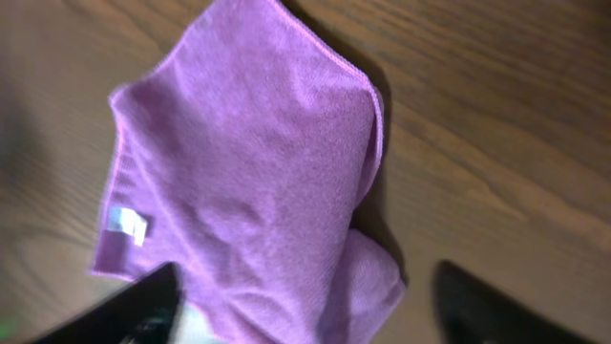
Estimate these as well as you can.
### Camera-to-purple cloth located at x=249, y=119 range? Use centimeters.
Roughly 22.9 cm

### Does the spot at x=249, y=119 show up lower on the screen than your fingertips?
No

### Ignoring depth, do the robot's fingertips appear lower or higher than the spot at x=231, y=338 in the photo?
Higher

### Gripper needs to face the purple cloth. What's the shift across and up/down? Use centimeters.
Left by 4.0 cm, up by 1.0 cm

